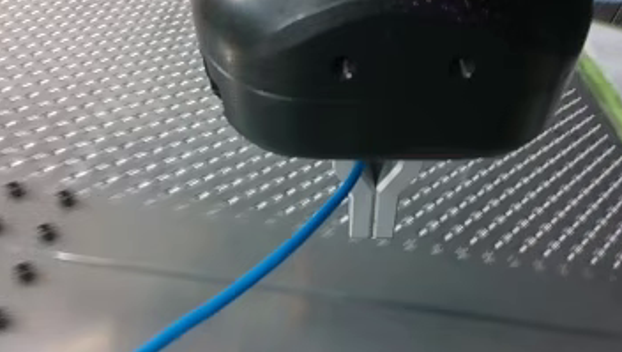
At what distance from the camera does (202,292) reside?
306mm

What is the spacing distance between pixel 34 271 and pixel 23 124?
138 mm

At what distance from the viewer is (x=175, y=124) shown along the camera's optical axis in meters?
0.43

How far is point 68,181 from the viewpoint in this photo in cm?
35.4

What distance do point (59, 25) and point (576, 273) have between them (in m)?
0.49

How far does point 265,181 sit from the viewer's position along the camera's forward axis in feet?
1.30

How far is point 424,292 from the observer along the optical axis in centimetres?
34.1

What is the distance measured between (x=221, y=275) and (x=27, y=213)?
121 mm

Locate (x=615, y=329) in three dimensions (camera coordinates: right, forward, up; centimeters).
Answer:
(20.5, 35.1, -10.4)

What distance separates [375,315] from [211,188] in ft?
0.47

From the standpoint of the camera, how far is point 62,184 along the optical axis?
351mm

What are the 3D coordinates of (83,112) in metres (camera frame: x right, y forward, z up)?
(-0.170, 0.414, 0.047)

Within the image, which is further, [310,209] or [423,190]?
[423,190]

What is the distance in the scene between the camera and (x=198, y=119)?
439 millimetres

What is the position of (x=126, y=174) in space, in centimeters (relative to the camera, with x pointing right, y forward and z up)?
(-12.5, 37.1, 0.1)

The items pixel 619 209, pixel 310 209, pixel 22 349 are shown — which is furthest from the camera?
pixel 619 209

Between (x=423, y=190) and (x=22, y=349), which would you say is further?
(x=423, y=190)

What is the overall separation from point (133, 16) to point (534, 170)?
417 millimetres

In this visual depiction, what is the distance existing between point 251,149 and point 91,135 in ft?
0.38

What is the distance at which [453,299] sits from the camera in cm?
34.2

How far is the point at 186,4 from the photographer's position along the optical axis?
0.60 meters

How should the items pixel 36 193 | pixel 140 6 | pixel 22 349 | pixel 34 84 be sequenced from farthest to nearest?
1. pixel 140 6
2. pixel 34 84
3. pixel 36 193
4. pixel 22 349

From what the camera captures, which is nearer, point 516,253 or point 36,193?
point 36,193
